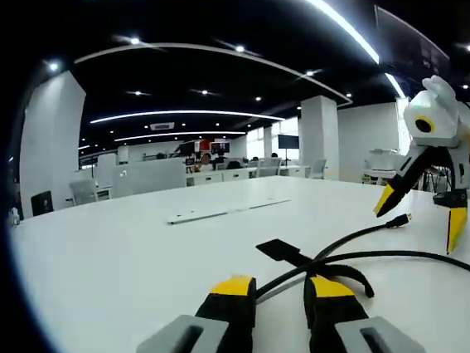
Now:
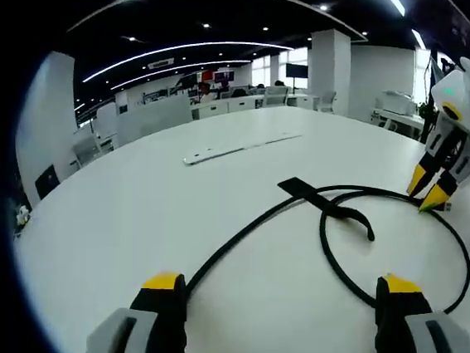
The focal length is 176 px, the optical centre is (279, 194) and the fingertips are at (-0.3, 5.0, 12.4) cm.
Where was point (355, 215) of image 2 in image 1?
[345, 272]
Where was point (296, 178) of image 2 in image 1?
[277, 240]
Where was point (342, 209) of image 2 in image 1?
[329, 267]
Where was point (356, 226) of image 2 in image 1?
[348, 284]
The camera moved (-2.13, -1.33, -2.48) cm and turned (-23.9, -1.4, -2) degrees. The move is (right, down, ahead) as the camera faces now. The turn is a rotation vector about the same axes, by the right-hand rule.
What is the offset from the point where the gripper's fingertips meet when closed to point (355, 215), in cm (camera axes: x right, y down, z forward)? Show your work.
Match in image 1: (345, 272)
Lens distortion: too large to triangulate
Depth by eye ~ 16.9 cm
Right of the camera ~ 7.9 cm
Down from the camera ~ 2.1 cm
Offset = (right, down, depth) - fingertips = (7.9, 2.1, 16.9) - (-0.3, 5.0, 12.4) = (8.2, -2.9, 4.5) cm
If I closed now, would that point be between the fingertips? no
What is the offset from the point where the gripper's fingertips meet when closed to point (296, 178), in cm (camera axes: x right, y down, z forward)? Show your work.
Match in image 1: (277, 240)
Lens distortion: small
With the camera's turn undone = (277, 240) rotated by (23.9, 1.4, 2) degrees = (281, 165)
Shift in x = 281 - 296 = -15 px
Pixels from centre = 281 - 279 = 2 px
Depth = (focal length * move right - pixels from centre * move ahead) / shift = (176 * (-2.13) - 2 * (-2.48)) / (-15) = (-374.88 - (-4.96)) / (-15) = -369.92 / (-15) = 24.7 cm
Right of the camera = (x - centre x) * depth / focal length = (296 - 279) * 24.7 / 176 = 2.4 cm
Down from the camera = (y - centre y) * depth / focal length = (178 - 194) * 24.7 / 176 = -2.2 cm
Offset = (right, down, depth) - fingertips = (2.4, -2.2, 24.7) - (-0.3, 5.0, 12.4) = (2.7, -7.2, 12.3) cm
If I closed now, would that point be between the fingertips? no
